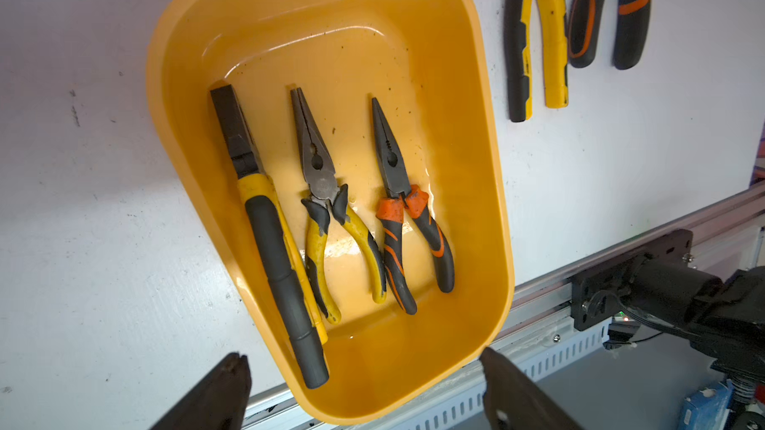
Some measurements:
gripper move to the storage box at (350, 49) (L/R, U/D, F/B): left 7mm; up 93mm; forward 154mm
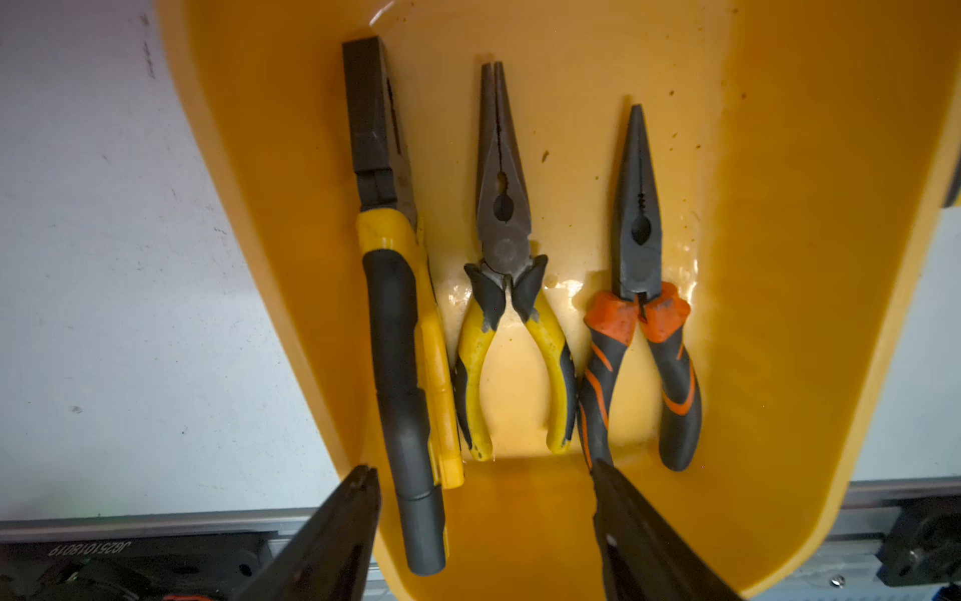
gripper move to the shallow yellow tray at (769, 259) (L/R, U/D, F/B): right 106mm; up 43mm; forward 54mm
